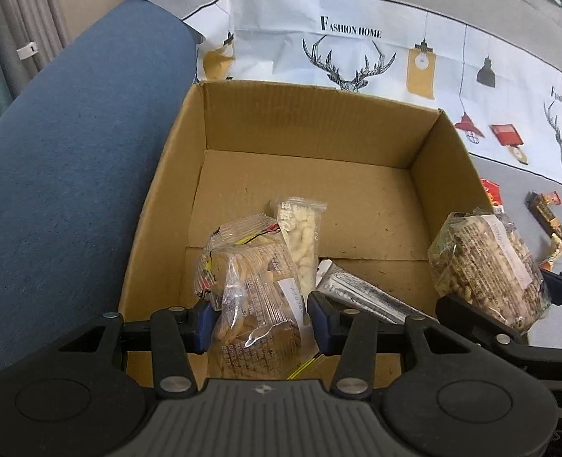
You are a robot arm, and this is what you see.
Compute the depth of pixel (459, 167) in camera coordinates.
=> 0.264 metres, roughly.
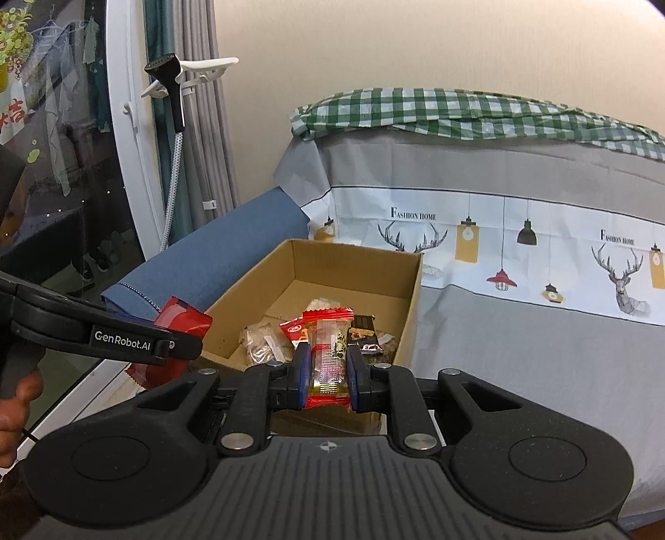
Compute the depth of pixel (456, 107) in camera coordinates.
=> 0.681 metres, roughly.
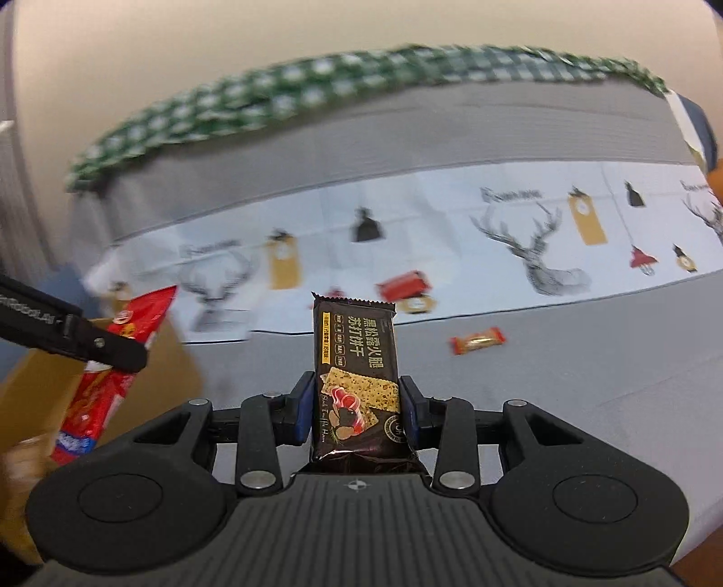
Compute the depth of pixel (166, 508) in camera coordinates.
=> 0.043 metres, roughly.
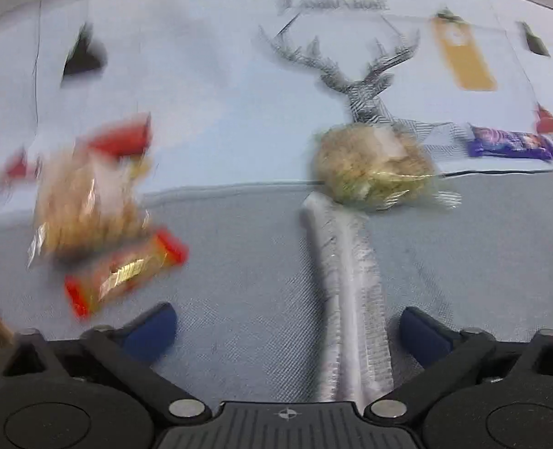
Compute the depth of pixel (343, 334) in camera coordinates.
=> 0.136 metres, roughly.
